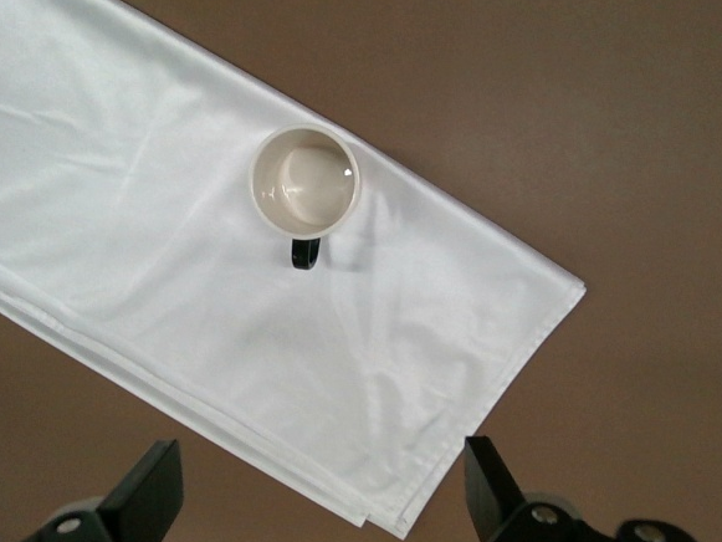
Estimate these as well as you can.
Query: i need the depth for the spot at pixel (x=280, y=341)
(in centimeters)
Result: 50.7 cm
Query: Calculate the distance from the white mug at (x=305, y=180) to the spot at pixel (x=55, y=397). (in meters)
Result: 0.378 m
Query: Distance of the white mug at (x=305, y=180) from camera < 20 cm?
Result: no
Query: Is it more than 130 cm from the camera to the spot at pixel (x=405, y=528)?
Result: no
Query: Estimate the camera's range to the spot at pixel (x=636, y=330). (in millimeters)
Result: 477 mm
